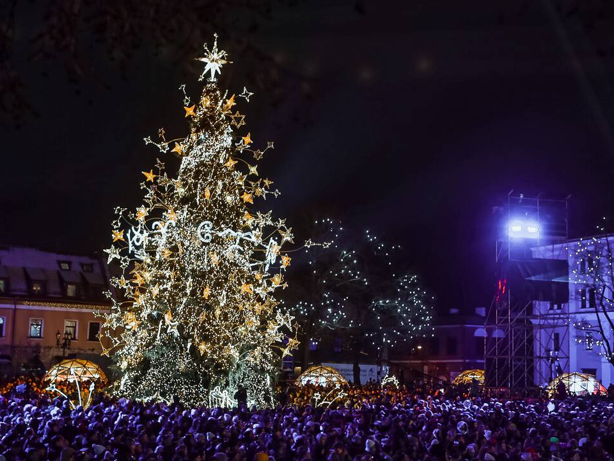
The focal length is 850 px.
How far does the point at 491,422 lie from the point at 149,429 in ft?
28.0

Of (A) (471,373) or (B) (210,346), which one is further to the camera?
(A) (471,373)

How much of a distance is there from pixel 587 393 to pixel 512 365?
10.7m

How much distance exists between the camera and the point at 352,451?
1493 centimetres

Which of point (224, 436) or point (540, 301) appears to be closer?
point (224, 436)

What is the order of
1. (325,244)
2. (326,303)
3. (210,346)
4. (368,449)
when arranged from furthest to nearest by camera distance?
1. (326,303)
2. (325,244)
3. (210,346)
4. (368,449)

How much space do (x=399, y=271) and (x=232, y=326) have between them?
101 ft

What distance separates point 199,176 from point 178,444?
12207mm

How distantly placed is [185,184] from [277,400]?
27.4 ft

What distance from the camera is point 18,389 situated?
2783 cm

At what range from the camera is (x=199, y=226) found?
80.1 ft

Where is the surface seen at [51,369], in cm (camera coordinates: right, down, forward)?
(-1161, 632, 3849)

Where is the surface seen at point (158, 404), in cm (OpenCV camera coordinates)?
(-371, 434, 2118)

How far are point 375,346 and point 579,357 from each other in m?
16.8

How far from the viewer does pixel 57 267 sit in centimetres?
6832

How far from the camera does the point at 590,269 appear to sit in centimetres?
5074

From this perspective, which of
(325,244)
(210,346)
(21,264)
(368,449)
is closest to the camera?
(368,449)

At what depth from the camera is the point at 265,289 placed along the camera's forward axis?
25674 mm

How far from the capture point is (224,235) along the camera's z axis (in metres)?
24.6

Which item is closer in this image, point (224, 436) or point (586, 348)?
point (224, 436)

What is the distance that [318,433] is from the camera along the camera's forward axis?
1677 centimetres

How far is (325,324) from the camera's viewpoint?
162 feet

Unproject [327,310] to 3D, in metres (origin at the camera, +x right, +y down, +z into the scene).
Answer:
(1.20, 4.78, 50.64)
